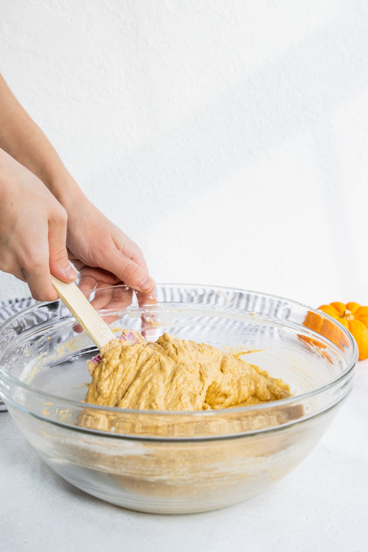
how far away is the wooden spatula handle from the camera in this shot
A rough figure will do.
20 inches

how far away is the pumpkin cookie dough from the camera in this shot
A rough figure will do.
18 inches

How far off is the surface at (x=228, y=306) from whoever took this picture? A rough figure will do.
23 inches

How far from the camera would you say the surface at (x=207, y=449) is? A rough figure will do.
15 inches

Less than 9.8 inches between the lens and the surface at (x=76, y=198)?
nope

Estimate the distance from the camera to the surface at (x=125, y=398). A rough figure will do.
18 inches

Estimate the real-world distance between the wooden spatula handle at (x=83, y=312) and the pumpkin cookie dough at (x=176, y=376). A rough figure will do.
4 inches

